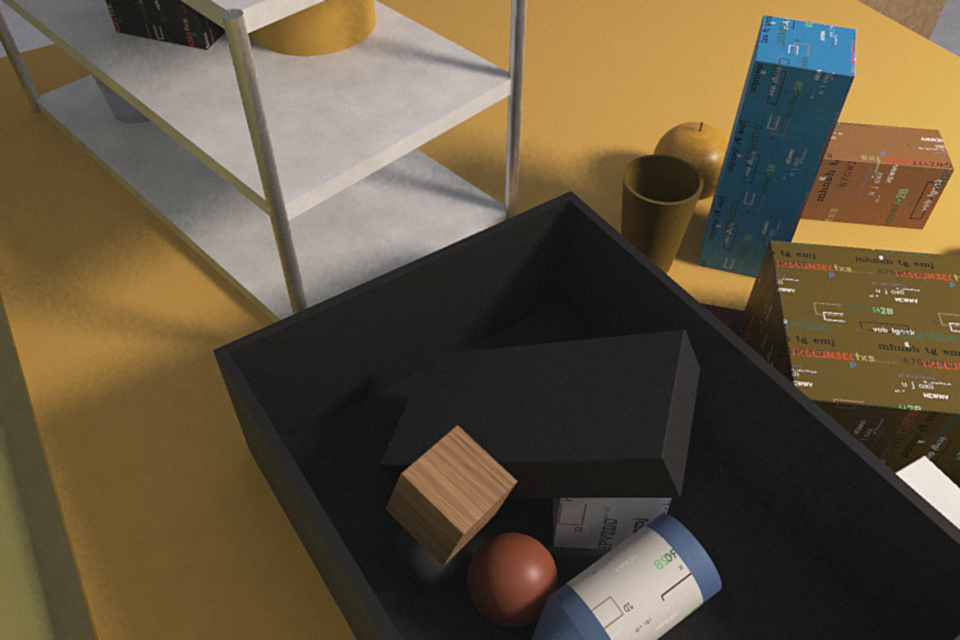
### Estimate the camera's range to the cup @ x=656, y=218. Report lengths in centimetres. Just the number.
71

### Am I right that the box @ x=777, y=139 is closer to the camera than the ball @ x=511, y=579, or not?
no

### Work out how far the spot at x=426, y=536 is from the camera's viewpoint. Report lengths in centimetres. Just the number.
49

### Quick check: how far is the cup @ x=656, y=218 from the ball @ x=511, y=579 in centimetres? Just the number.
34

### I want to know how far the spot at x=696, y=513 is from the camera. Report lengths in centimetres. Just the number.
61

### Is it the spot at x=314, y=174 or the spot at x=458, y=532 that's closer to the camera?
spot at x=458, y=532

